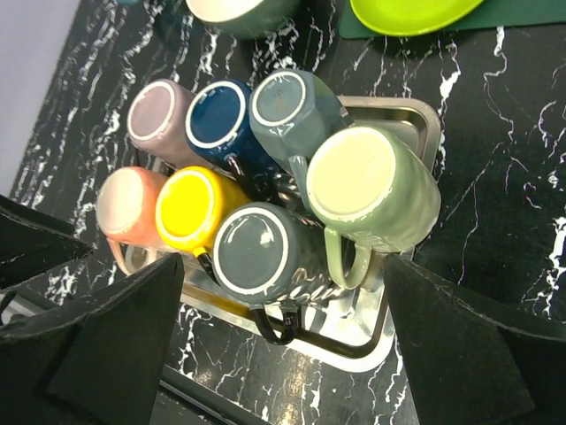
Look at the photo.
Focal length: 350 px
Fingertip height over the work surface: 7.6 inches
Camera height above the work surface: 12.9 inches
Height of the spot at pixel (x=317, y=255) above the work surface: 2.3 inches
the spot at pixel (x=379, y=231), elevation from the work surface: 3.1 inches
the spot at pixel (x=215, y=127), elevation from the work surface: 3.4 inches
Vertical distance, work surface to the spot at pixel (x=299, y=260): 3.2 inches
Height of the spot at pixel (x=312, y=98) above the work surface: 4.3 inches
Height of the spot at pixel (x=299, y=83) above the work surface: 4.4 inches
